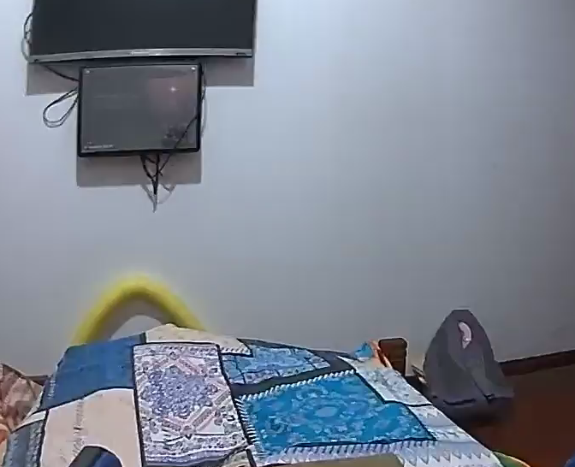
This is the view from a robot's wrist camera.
the surface at (527, 422) camera distance: 1.78 meters
camera depth of the surface at (7, 303): 1.62 meters
the surface at (441, 395) depth estimate: 1.76 meters
the surface at (383, 229) distance to camera: 1.95 meters
the surface at (224, 441) range from camera: 0.78 meters
nearer item, the surface at (492, 97) vs the surface at (364, 423): The surface at (364, 423)
the surface at (383, 229)–the surface at (492, 97) distance: 0.72 meters
